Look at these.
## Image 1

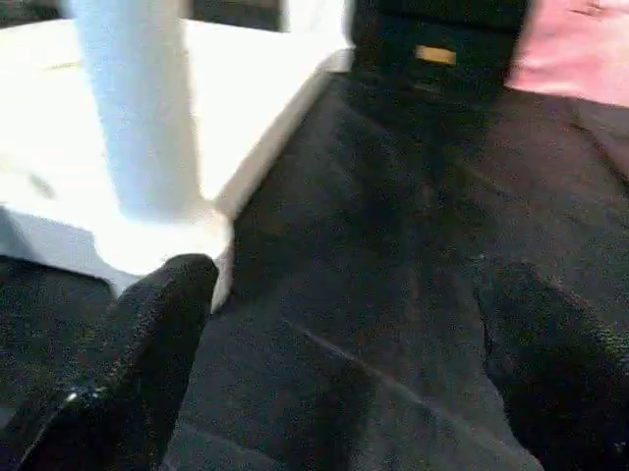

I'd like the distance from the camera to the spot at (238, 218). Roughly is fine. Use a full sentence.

The spot at (238, 218) has a depth from the camera of 274 millimeters.

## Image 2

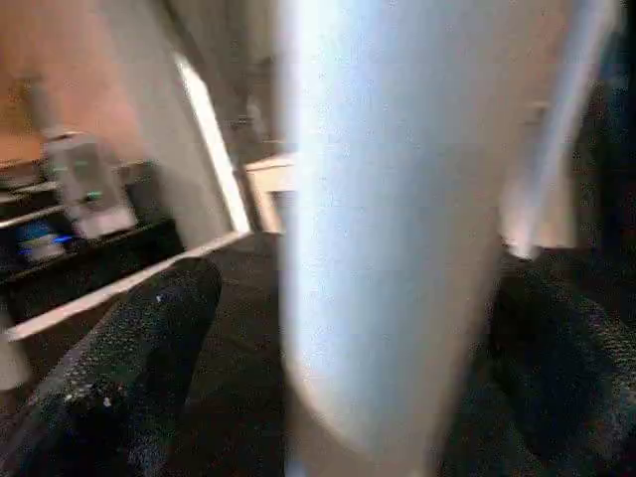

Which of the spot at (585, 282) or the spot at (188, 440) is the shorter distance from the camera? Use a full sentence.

The spot at (585, 282) and the spot at (188, 440) differ in depth, and the closer of them is the spot at (188, 440).

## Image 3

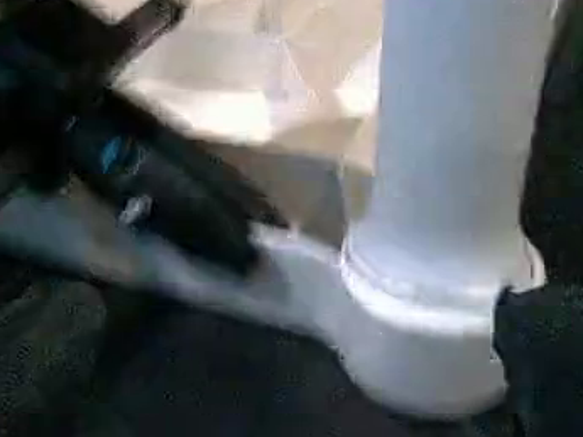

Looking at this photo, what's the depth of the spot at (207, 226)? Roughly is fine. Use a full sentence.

Along the camera's viewing axis, the spot at (207, 226) is 229 millimeters out.

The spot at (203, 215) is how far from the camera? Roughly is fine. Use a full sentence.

The range from the camera to the spot at (203, 215) is 228 millimeters.

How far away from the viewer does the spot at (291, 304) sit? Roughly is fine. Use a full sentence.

From the lens, the spot at (291, 304) is about 243 millimeters away.

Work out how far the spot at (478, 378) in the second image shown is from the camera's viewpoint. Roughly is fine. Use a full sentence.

From where the picture was taken, the spot at (478, 378) in the second image shown is about 324 millimeters away.

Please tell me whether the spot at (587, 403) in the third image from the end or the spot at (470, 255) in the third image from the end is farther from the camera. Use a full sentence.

As for the spot at (587, 403) in the third image from the end and the spot at (470, 255) in the third image from the end, the farther away is the spot at (470, 255) in the third image from the end.

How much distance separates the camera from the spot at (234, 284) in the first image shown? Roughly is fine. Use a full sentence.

The camera depth at the spot at (234, 284) in the first image shown is 220 millimeters.

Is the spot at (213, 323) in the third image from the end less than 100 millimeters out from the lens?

No.

